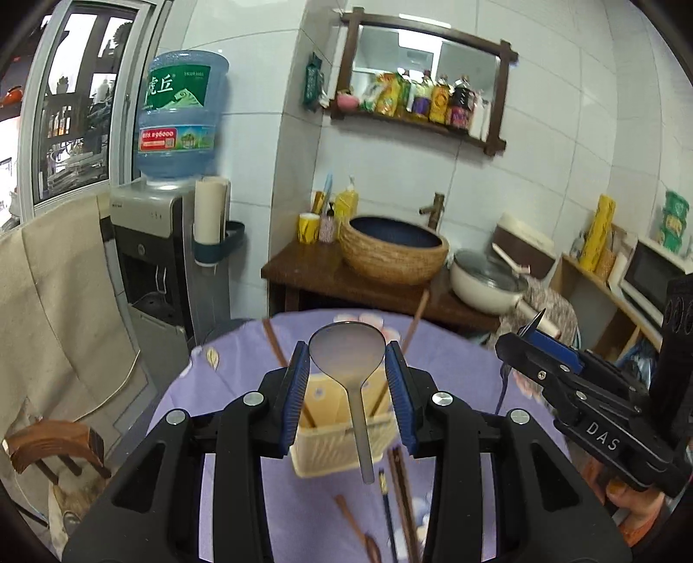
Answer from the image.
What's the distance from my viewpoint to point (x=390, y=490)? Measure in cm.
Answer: 28.8 centimetres
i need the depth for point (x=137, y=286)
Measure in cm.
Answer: 73.2 centimetres
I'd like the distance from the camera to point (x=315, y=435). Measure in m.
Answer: 0.226 metres
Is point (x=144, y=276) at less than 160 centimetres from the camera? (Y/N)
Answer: Y
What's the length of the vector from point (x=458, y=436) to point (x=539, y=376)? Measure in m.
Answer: 0.095 metres
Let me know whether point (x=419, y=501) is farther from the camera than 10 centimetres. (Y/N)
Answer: Y
